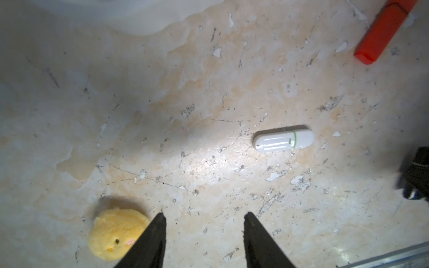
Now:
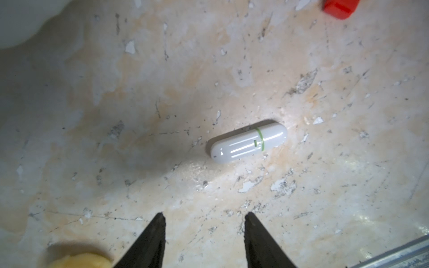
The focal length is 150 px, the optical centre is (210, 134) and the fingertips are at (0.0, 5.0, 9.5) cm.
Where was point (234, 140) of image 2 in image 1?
[274, 136]
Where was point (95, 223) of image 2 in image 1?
[146, 184]
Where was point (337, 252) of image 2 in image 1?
[332, 250]
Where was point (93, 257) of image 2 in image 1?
[138, 213]
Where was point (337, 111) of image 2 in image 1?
[351, 129]
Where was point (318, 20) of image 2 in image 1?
[349, 61]
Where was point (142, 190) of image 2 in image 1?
[192, 163]
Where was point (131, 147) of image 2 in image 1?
[195, 126]
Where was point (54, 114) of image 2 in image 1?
[146, 88]
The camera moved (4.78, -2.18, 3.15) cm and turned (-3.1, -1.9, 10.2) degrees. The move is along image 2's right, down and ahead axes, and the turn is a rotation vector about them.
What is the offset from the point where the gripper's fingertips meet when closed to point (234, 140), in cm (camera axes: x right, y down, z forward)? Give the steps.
Match in image 1: (274, 136)
Lens distortion: small
Without the rotation = (274, 136) rotated by (3.1, 1.9, -10.2) degrees = (279, 116)
Parallax in x = 279 - 234 = 45 px
Pixels from centre = 279 - 210 = 69 px
Depth = (focal length * move right - pixels from centre * move ahead) / parallax = (150 * 4.78 - 69 * 3.15) / 45 = (717 - 217.35) / 45 = 499.65 / 45 = 11.1 cm
Right of the camera = (x - centre x) * depth / focal length = (234 - 210) * 11.1 / 150 = 1.8 cm
Down from the camera = (y - centre y) * depth / focal length = (140 - 134) * 11.1 / 150 = 0.4 cm
Offset = (right, down, depth) - fingertips = (1.8, 0.4, 11.1) - (0.0, 5.0, 9.5) = (1.8, -4.6, 1.6) cm
Would the fingertips close on that exact spot? no
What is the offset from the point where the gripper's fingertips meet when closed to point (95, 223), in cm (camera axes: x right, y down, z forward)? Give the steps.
Match in image 1: (146, 184)
Lens distortion: small
Without the rotation = (146, 184) rotated by (3.1, 1.9, -10.2) degrees = (162, 184)
Parallax in x = 162 - 95 = 67 px
Pixels from centre = 162 - 210 = -48 px
Depth = (focal length * move right - pixels from centre * move ahead) / parallax = (150 * 4.78 - (-48) * 3.15) / 67 = (717 - (-151.2)) / 67 = 868.2 / 67 = 13.0 cm
Right of the camera: about -10.0 cm
Down from the camera: about 7.3 cm
Offset = (right, down, depth) - fingertips = (-10.0, 7.3, 13.0) - (0.0, 5.0, 9.5) = (-10.0, 2.3, 3.5) cm
Would the fingertips close on that exact spot? no
